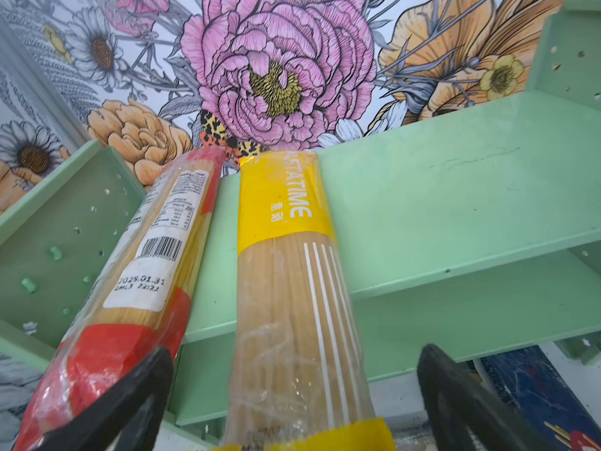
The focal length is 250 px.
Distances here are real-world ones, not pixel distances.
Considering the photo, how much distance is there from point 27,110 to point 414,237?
2.452ft

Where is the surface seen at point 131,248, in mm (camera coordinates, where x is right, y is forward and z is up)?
(-131, 195, -16)

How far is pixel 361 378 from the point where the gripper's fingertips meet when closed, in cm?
3.6

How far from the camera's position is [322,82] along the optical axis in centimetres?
45.1

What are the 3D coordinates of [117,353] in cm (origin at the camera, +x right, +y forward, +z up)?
(-9.7, 13.5, -6.4)

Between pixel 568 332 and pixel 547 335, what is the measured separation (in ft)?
0.066

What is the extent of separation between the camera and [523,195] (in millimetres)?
193

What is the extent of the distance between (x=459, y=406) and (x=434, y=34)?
478 mm

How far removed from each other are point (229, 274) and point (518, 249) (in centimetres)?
20.3

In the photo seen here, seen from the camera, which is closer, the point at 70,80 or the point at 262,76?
the point at 262,76

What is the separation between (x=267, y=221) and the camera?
0.179 m

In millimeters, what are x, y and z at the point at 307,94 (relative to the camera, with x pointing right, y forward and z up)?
(12, 467, 229)

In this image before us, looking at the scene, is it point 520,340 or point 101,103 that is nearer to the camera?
point 520,340

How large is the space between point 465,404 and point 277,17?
49.3 cm

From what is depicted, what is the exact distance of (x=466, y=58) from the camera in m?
0.401

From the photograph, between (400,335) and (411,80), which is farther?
(411,80)

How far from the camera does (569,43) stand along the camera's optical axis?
0.828 ft

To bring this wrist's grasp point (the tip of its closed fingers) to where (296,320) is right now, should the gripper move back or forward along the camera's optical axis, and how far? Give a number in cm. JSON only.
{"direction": "forward", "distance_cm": 2.6}

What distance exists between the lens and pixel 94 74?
0.495 meters

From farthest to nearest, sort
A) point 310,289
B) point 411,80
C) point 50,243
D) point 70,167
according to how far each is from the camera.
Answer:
point 411,80 > point 70,167 > point 50,243 > point 310,289

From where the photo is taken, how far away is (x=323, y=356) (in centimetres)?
11.0

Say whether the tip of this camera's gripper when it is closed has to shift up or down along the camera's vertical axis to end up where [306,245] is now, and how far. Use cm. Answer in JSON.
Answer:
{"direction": "up", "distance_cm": 3.7}

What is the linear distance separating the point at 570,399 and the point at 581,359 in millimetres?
72

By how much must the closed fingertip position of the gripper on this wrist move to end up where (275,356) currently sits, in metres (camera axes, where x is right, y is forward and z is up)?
(-0.009, 0.016, -0.005)

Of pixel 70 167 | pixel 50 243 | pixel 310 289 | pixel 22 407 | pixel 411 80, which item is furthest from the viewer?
pixel 22 407

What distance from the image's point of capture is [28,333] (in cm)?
17.5

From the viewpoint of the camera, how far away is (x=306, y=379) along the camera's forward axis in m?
0.105
